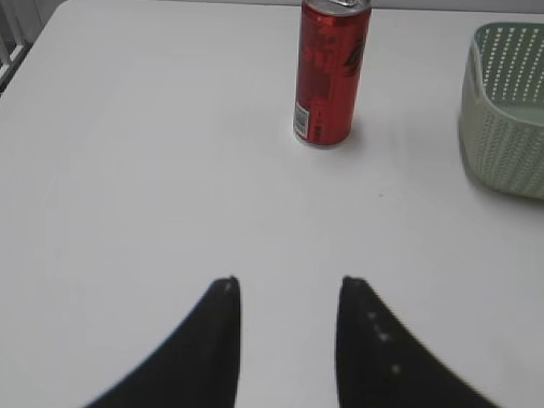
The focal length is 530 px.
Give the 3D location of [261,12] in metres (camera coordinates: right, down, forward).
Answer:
(-0.014, -0.254, 0.691)

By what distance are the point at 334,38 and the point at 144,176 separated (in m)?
0.215

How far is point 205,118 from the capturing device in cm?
55.1

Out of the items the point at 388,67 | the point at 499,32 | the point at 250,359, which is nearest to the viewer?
the point at 250,359

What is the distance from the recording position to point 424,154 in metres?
0.512

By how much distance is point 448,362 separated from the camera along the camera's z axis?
37.7cm

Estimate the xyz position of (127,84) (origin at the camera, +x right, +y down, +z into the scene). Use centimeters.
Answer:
(-16.2, -13.4, 59.0)

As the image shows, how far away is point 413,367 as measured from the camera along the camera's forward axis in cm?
8.2

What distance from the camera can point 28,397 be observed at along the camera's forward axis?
365mm

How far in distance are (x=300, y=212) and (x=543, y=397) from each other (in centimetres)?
22.4

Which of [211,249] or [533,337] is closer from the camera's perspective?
[533,337]

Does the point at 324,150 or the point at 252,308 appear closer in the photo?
the point at 252,308

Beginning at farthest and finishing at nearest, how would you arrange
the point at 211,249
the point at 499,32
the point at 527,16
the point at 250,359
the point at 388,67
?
the point at 527,16
the point at 388,67
the point at 499,32
the point at 211,249
the point at 250,359

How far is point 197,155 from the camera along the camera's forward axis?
1.690ft

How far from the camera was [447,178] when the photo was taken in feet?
1.610

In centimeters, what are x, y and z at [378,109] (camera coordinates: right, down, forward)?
(11.4, -10.1, 55.7)

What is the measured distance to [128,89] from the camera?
1.916 feet

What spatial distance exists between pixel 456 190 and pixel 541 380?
0.576 ft

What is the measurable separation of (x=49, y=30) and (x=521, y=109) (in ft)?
1.859

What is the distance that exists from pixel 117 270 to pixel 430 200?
0.275 meters

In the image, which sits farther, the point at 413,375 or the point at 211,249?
the point at 211,249

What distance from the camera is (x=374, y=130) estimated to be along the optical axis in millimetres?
536

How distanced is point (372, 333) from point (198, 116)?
19.03 inches
